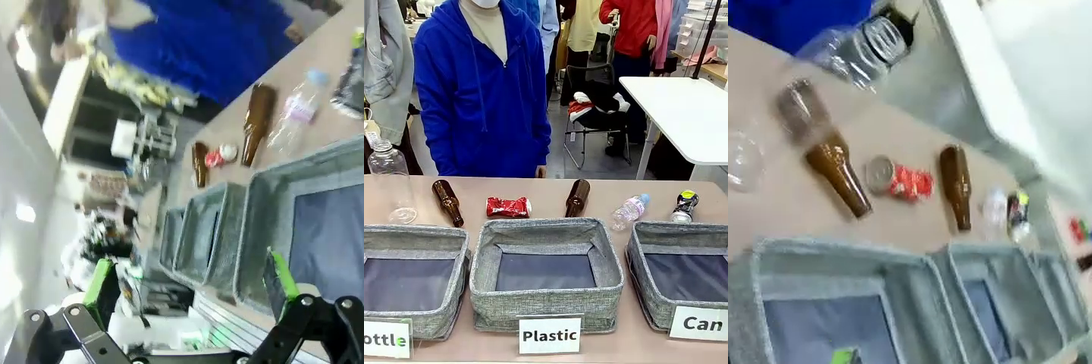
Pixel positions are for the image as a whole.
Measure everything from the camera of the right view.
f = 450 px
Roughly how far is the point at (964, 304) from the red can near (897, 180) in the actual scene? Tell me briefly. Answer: Somewhere around 21.1 centimetres.
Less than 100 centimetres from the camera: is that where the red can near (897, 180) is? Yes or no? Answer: yes
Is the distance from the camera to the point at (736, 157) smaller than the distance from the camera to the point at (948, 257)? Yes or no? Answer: yes
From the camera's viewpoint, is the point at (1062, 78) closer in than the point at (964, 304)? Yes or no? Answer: no
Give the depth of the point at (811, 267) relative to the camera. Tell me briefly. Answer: Roughly 46.1 centimetres from the viewpoint.
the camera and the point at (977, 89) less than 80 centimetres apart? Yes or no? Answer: no
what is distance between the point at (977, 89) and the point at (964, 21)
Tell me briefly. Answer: Around 44.8 centimetres, point to point.
